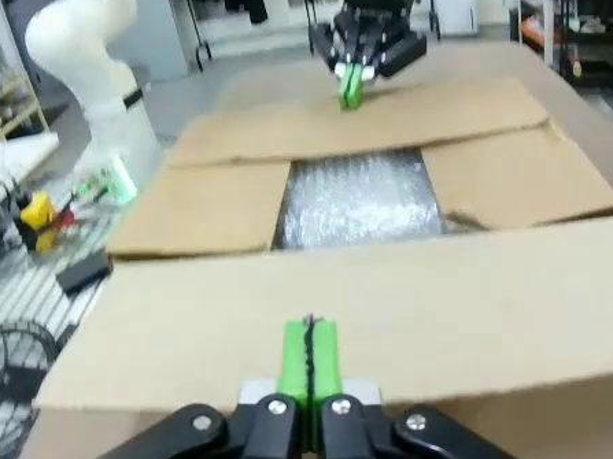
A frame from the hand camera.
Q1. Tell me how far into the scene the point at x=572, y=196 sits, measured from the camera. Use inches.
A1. It's roughly 11.7 in from the lens.

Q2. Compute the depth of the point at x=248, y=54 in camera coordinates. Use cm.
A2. 405.6 cm from the camera.

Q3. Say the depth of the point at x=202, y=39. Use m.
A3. Roughly 4.013 m.

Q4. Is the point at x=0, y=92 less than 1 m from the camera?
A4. no

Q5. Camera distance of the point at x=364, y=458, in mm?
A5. Around 89 mm.

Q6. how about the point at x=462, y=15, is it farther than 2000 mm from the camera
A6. yes

